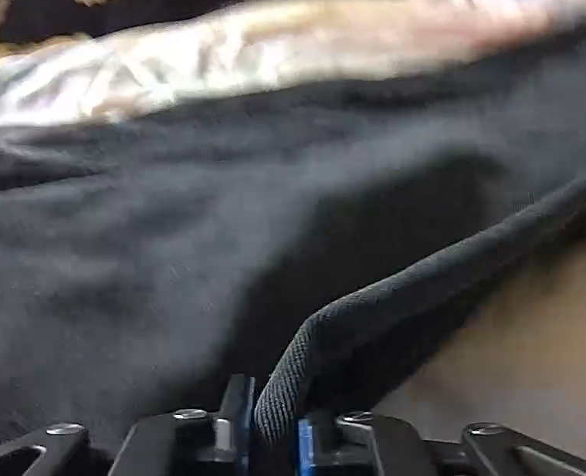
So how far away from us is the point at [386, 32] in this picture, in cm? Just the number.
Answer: 53.8
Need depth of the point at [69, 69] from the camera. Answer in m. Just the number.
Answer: 0.443
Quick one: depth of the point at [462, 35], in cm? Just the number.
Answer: 53.1
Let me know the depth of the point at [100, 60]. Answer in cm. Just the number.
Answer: 46.2
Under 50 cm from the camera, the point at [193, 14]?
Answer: No.
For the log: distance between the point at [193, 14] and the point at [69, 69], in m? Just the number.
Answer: 0.718
